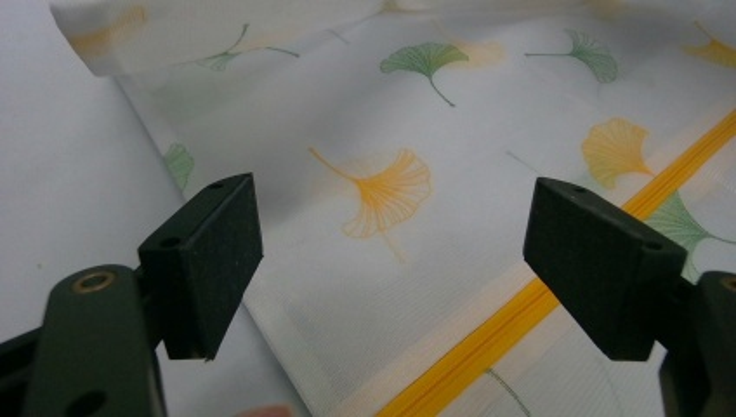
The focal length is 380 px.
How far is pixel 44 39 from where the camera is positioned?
8.98 inches

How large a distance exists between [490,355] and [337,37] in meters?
0.208

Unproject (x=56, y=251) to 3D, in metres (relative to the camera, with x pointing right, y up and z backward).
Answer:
(-0.123, -0.017, -0.147)

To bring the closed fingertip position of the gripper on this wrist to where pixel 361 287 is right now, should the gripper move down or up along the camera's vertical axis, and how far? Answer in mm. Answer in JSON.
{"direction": "down", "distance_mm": 34}

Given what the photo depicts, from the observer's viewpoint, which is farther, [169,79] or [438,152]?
[169,79]

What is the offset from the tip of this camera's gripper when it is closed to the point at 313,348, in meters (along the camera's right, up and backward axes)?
(-0.024, -0.052, -0.021)

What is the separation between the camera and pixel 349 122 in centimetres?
19.7

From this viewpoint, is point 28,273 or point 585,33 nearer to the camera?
point 28,273

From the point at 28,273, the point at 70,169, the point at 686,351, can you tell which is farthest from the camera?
the point at 70,169

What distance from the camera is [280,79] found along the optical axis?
21.6 centimetres

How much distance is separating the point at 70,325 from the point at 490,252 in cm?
13.6

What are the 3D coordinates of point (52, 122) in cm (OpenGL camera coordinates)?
(-15.9, 4.3, -18.8)

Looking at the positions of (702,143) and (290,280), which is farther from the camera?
(702,143)

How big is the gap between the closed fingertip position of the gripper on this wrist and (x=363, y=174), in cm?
7.0

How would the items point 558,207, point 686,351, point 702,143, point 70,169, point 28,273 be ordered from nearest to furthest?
1. point 686,351
2. point 558,207
3. point 28,273
4. point 70,169
5. point 702,143

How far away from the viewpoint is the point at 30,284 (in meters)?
0.139

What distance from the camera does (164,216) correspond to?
158 mm

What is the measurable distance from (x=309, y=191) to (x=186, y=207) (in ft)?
0.278

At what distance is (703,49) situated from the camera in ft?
0.833

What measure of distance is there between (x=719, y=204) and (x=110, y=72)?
1.028 ft

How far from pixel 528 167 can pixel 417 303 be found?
0.092 metres

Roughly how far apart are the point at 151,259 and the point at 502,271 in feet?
0.406

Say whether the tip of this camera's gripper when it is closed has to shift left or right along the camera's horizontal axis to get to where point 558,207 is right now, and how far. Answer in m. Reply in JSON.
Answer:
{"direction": "right", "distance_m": 0.042}

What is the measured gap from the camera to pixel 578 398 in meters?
0.123

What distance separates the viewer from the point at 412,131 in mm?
195

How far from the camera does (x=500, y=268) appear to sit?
0.150 m

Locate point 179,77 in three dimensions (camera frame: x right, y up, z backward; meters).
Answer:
(-0.107, 0.074, -0.212)
